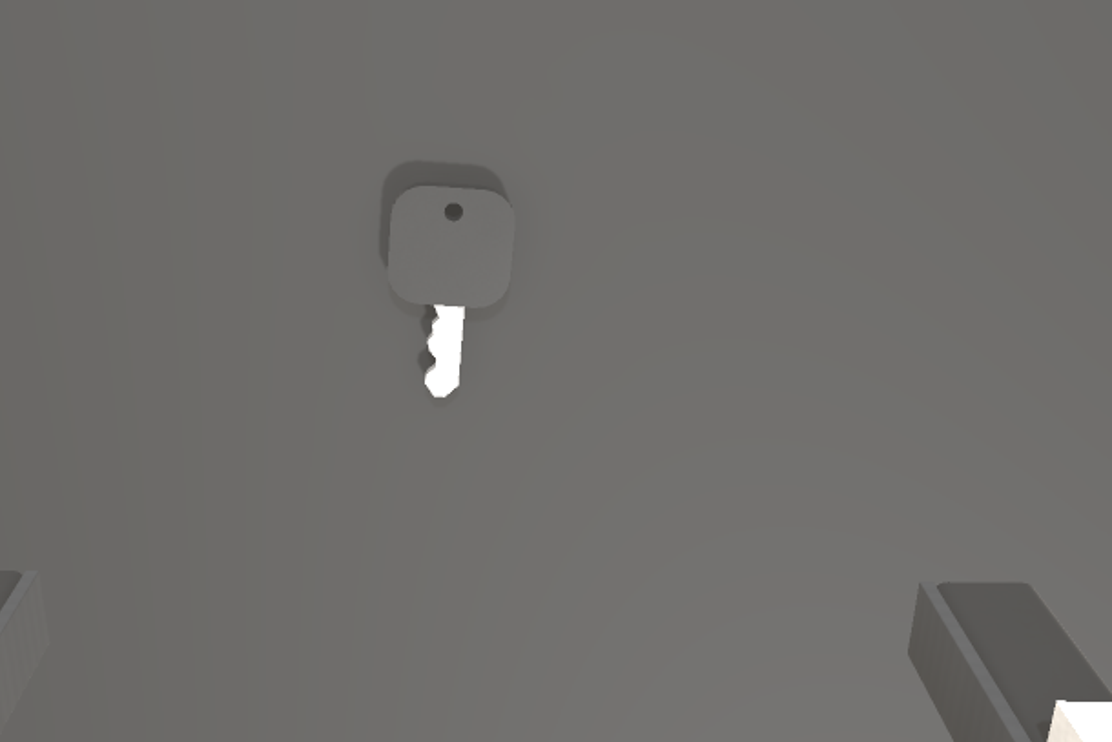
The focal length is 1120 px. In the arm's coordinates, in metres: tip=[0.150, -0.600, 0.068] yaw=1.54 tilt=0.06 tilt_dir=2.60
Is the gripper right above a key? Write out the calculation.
Key: at (449, 261)
Spot straight below the gripper: (462, 294)
Error right in the image ≈ -0.002 m
Error up in the image ≈ 0.008 m
Image right, in the arm's axes = (cos(yaw), sin(yaw)) = (cos(1.54), sin(1.54)) = (0.031, 1.000)
Image up, in the arm's axes = (-sin(yaw), cos(yaw)) = (-1.000, 0.031)
Move = error right · image right + error up · image up = -0.002 · (0.031, 1.000) + 0.008 · (-1.000, 0.031) = (-0.008, -0.002) m
Goal = tip + move = (0.150, -0.600) + (-0.008, -0.002) = (0.142, -0.602) m
Distance to move = √((-0.008)² + (-0.002)²) = 0.008 m
Lined up (within 0.02 m)? 0.008 < 0.02, so yes
